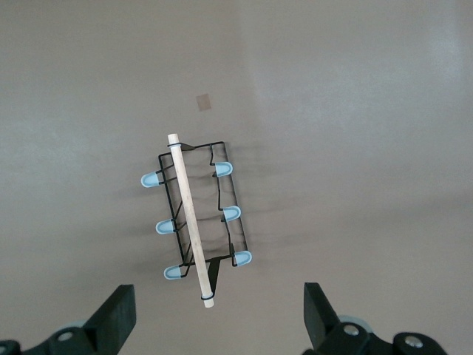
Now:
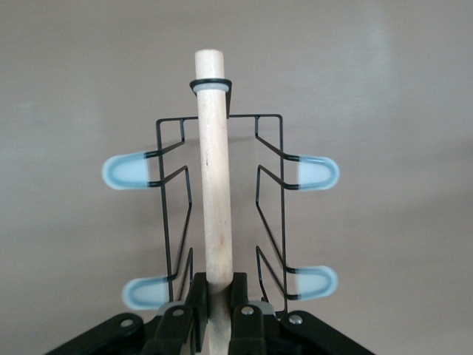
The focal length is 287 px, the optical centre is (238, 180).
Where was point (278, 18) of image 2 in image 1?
[384, 34]
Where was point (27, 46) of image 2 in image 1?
[202, 52]
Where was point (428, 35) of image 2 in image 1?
out of view
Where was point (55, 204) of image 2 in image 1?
[214, 168]
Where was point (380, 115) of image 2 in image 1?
[455, 106]
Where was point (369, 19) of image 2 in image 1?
[451, 35]
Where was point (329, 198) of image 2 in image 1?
[415, 168]
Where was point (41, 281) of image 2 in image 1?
[200, 226]
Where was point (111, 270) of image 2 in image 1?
[252, 219]
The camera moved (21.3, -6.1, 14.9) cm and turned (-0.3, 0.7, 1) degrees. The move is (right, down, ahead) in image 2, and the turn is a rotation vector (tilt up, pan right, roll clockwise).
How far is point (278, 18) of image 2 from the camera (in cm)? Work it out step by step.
In image 1: (384, 34)
Lens distortion: small
With the camera's turn undone = (384, 34) rotated by (0.3, -0.7, -1) degrees = (377, 31)
Disparity in x = 377 - 278 = 99 px
Pixels from centre = 377 - 238 = 139 px
Depth = (focal length · move right - pixels from centre · move ahead) / disparity = (287 · 21.3 - 139 · 14.9) / 99 = (6113.1 - 2071.1) / 99 = 4042 / 99 = 40.8 cm
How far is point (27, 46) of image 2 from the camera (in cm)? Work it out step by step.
In image 1: (202, 52)
Lens distortion: small
With the camera's turn undone = (202, 52) rotated by (0.3, -0.7, -1) degrees = (196, 51)
Disparity in x = 196 - 27 = 169 px
Pixels from centre = 196 - 238 = -42 px
Depth = (focal length · move right - pixels from centre · move ahead) / disparity = (287 · 21.3 - (-42) · 14.9) / 169 = (6113.1 - (-625.8)) / 169 = 6738.9 / 169 = 39.9 cm
